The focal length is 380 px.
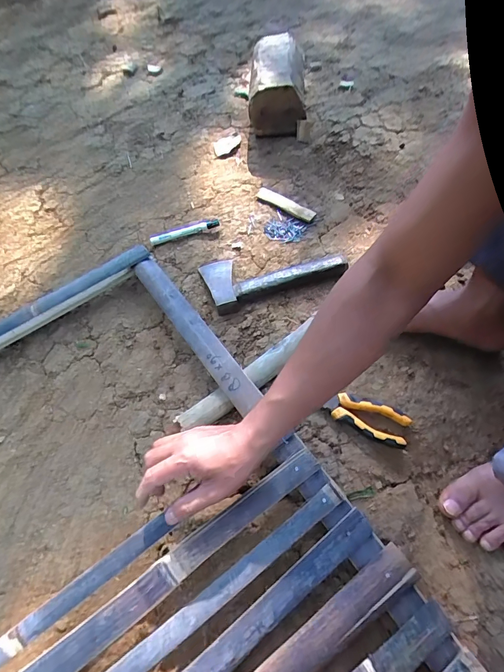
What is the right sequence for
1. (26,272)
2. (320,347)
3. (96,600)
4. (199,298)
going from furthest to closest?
(26,272) → (199,298) → (96,600) → (320,347)

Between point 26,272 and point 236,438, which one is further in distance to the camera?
point 26,272

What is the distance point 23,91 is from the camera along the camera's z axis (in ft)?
4.054

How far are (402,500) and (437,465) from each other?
0.243ft

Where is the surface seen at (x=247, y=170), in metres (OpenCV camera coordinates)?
(-0.010, -0.389, 0.899)

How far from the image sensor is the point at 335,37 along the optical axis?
1.254 m

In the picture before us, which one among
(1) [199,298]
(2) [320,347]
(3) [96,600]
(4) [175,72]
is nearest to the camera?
(2) [320,347]

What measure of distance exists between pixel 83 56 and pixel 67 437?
4.582ft

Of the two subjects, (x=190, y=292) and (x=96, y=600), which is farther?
(x=190, y=292)

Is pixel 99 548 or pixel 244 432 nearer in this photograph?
pixel 244 432

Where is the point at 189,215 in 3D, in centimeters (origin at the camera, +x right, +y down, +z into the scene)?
(-13.3, -25.8, 82.0)

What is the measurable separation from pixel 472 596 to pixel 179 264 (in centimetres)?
67.5

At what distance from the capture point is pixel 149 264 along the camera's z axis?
0.705m

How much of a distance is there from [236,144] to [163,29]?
74.2 cm

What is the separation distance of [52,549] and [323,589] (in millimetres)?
355

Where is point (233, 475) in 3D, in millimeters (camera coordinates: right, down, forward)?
(-20, 154, 423)

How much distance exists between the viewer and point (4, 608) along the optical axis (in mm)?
485

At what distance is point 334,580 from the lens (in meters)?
0.473

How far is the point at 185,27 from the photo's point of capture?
1.301m

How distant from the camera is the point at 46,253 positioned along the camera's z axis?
804mm

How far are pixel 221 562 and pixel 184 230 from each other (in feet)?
1.948

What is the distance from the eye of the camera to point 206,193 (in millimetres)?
868

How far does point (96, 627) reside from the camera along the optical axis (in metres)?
0.428
